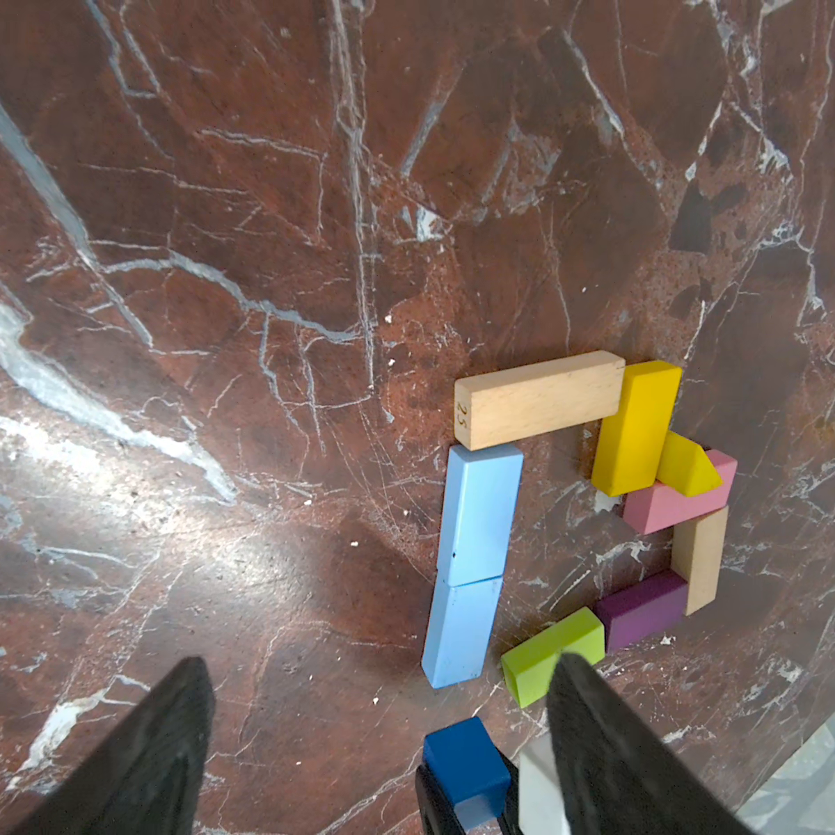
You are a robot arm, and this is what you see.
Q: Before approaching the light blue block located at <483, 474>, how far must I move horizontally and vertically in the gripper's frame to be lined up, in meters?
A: Right 0.043 meters, down 0.022 meters.
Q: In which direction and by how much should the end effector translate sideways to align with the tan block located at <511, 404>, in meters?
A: Right 0.052 meters.
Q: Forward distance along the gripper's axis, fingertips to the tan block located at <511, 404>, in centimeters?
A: ~10.9 centimeters.
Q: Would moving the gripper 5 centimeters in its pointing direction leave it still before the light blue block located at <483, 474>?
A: Yes.
